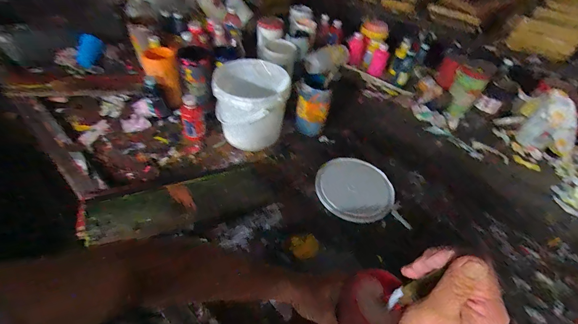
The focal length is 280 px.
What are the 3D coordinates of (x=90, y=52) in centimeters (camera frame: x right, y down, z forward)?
(-71.0, -39.2, 100.6)

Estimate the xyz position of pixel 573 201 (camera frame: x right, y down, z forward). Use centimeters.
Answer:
(75.8, 10.6, 75.0)

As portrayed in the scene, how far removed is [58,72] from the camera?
3.073 ft

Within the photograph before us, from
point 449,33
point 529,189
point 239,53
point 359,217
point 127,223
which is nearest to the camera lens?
point 127,223

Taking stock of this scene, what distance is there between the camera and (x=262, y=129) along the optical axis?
0.75 m

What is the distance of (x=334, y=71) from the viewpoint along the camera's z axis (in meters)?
1.07

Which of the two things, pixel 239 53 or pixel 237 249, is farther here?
pixel 239 53

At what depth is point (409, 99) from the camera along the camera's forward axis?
102.7cm

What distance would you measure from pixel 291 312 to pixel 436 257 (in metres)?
0.34

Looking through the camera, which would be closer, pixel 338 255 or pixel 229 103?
pixel 338 255

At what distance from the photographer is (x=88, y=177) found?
76.3 centimetres

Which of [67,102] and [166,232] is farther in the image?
[67,102]

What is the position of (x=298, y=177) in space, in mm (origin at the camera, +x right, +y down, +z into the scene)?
(25, 40, 713)

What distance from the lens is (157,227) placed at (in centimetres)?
57.4

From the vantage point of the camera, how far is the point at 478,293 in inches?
9.40

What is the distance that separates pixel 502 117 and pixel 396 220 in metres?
0.58

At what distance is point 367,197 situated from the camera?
71.4 centimetres

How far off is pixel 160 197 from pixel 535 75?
1.64 m

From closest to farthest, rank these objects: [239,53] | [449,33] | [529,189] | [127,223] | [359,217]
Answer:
[127,223] < [359,217] < [529,189] < [239,53] < [449,33]

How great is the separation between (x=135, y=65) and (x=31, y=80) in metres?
0.34

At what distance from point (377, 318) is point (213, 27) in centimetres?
100.7

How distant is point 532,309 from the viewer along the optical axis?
56.5 cm

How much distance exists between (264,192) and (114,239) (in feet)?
1.05
